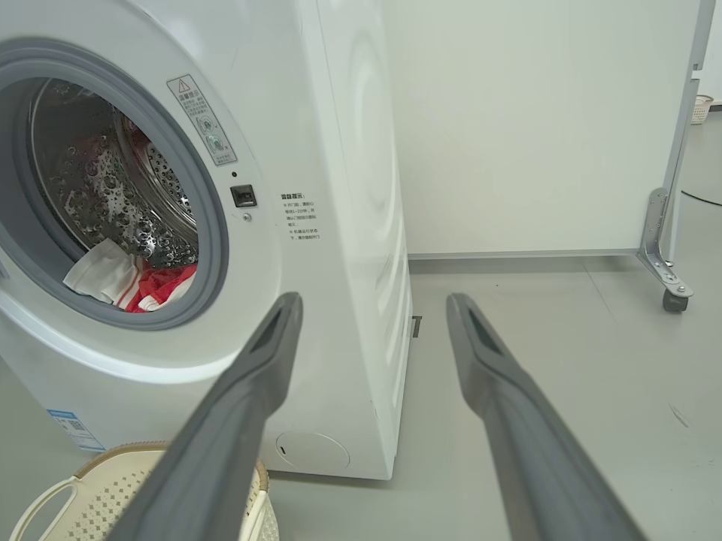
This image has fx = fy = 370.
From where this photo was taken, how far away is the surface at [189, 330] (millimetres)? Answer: Roughly 441 mm.
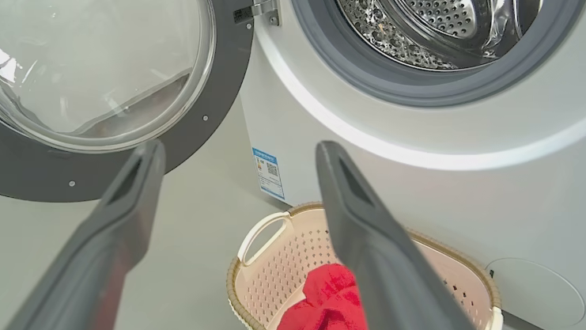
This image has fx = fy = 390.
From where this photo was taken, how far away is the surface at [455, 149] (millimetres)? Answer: Roughly 485 mm.
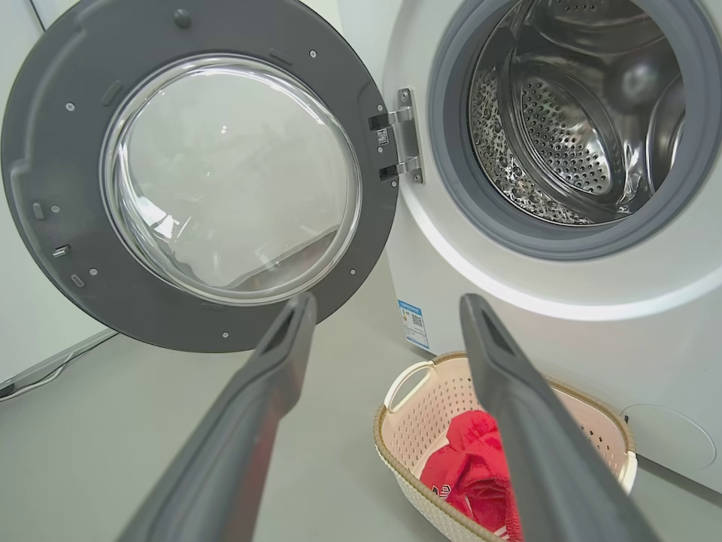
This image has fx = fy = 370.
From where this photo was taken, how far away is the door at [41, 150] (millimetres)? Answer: Roughly 335 mm.
